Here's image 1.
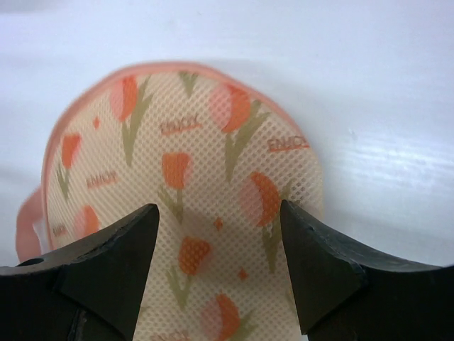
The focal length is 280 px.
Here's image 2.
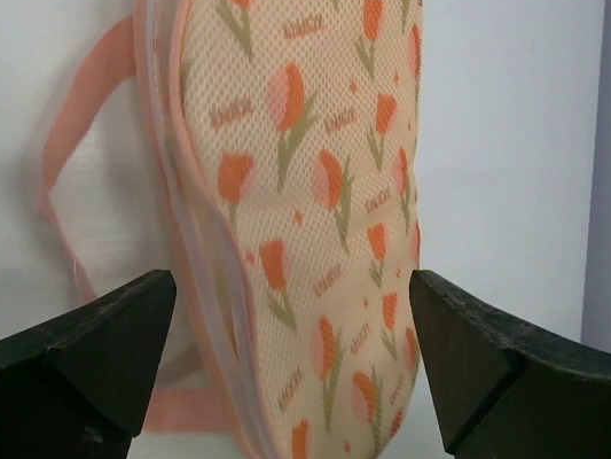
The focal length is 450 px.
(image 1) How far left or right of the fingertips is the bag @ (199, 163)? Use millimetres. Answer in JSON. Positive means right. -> {"right_mm": -11}
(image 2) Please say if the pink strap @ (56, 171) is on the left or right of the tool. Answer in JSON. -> {"result": "left"}
